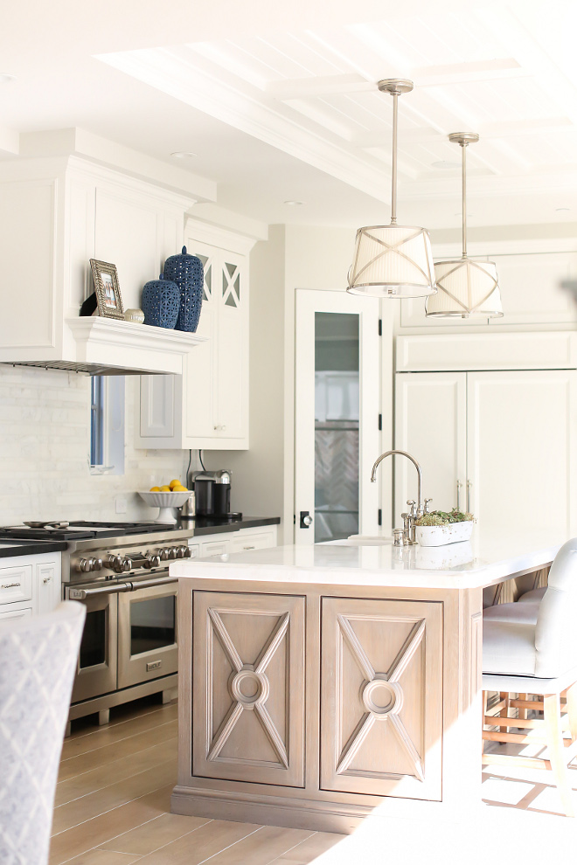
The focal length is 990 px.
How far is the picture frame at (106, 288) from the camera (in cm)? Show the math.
Opposite edges: (102, 261), (112, 318)
Physical size: about 26.1 cm
Size in the image = sqrt((112 - 102)^2 + (318 - 261)^2) = 58 px
Distance = focal length * physical size / size in the image = 990 * 26.1 / 58 = 445.5 cm
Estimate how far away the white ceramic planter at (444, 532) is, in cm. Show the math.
Opposite edges: (415, 537), (472, 531)
Physical size: about 22.3 cm
Size in the image = sqrt((472 - 415)^2 + (537 - 531)^2) = 57 px
Distance = focal length * physical size / size in the image = 990 * 22.3 / 57 = 387.3 cm
